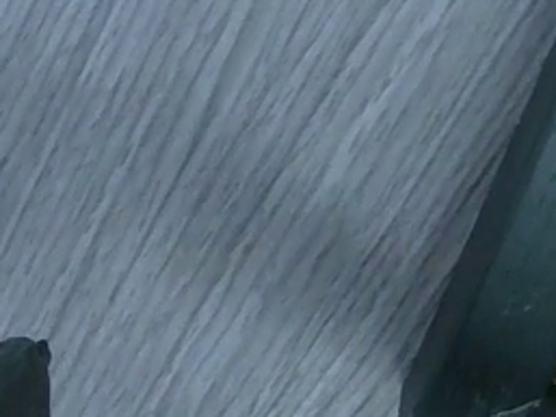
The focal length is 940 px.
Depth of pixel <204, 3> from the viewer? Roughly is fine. roughly 6 in
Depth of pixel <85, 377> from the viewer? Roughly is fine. roughly 7 in
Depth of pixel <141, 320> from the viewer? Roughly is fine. roughly 7 in
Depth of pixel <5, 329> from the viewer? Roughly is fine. roughly 7 in
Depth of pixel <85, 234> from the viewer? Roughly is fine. roughly 7 in
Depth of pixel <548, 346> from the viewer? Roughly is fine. roughly 6 in
